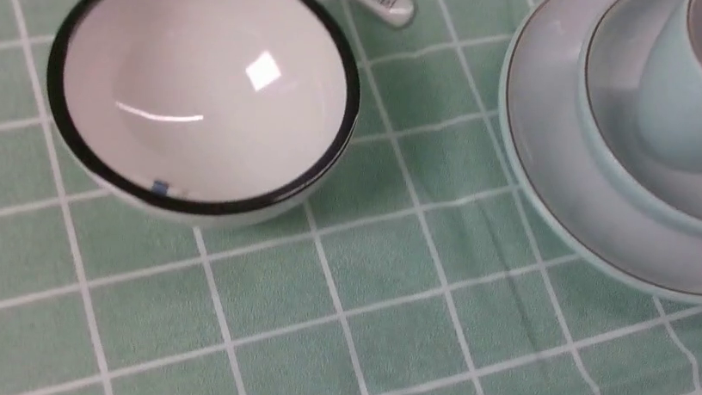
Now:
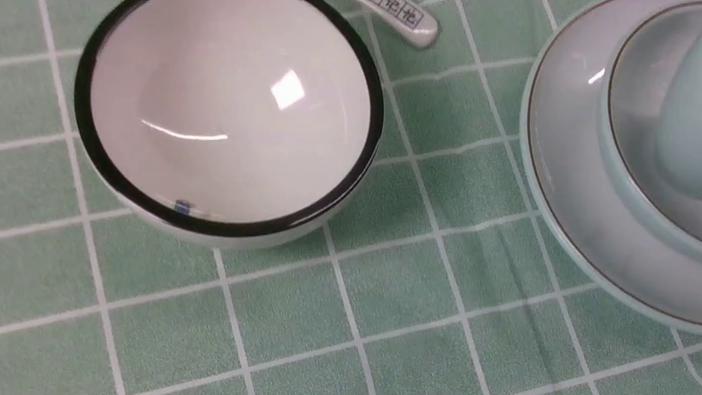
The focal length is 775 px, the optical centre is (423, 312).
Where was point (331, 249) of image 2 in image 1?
[312, 226]
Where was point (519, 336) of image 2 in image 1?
[501, 307]
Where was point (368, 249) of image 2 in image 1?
[349, 224]
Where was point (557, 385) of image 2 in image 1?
[540, 353]
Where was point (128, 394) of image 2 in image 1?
[111, 369]
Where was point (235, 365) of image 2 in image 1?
[218, 339]
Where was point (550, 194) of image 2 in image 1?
[528, 166]
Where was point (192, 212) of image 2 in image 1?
[169, 191]
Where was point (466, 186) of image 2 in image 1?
[446, 160]
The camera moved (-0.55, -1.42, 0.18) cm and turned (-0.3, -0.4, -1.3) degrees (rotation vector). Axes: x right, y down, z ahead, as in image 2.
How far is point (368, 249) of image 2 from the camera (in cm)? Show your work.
Same point in image 1: (349, 224)
Lens distortion: small
Corrected for the turn = (349, 224) rotated by (0.3, 0.4, 1.3) degrees = (356, 218)
Disparity in y = 218 - 249 = -31 px
Pixels from centre = 218 - 312 = -94 px
Depth = (focal length × move down - pixels from centre × move ahead) / disparity = (775 × (-1.42) - (-94) × 0.18) / (-31) = (-1100.5 - (-16.92)) / (-31) = -1083.58 / (-31) = 35.0 cm
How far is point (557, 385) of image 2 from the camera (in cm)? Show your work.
Same point in image 1: (540, 353)
Lens distortion: small
Corrected for the turn = (540, 353) rotated by (0.3, 0.4, 1.3) degrees = (545, 352)
Disparity in y = 352 - 385 = -33 px
Pixels from centre = 352 - 312 = 40 px
Depth = (focal length × move down - pixels from centre × move ahead) / disparity = (775 × (-1.42) - 40 × 0.18) / (-33) = (-1100.5 - 7.2) / (-33) = -1107.7 / (-33) = 33.6 cm
